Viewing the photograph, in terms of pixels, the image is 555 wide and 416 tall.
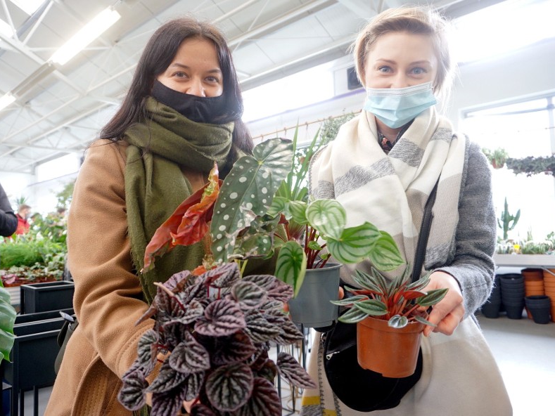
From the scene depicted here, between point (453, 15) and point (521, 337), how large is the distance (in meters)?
4.31

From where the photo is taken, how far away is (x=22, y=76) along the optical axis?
31.6ft

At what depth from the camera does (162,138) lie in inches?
36.4

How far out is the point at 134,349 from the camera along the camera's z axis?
0.62 m

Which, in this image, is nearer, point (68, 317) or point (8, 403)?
point (68, 317)

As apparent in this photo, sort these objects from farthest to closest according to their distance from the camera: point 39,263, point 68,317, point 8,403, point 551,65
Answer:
point 551,65 → point 39,263 → point 8,403 → point 68,317

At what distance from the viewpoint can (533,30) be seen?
5.45 metres

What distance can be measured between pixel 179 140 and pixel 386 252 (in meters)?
0.57

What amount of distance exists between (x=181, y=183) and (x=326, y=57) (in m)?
7.01

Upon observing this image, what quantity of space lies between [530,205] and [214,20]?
579 centimetres

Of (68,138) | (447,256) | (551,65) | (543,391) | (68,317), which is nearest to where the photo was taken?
(447,256)

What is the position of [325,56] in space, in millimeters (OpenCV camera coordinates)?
(918, -2903, 7233)

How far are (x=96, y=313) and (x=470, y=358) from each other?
2.55ft

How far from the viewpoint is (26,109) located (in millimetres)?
12239

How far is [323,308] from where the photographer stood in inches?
26.1

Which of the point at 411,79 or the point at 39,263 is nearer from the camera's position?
the point at 411,79

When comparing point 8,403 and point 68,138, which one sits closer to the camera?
point 8,403

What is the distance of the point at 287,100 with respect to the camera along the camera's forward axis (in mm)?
8653

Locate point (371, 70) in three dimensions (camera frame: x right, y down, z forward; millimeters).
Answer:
(245, -360, 987)

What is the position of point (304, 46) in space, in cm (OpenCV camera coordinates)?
(51, -307, 719)

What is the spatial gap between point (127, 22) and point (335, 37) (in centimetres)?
379

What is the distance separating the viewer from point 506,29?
221 inches

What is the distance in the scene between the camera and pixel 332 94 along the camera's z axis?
25.8ft
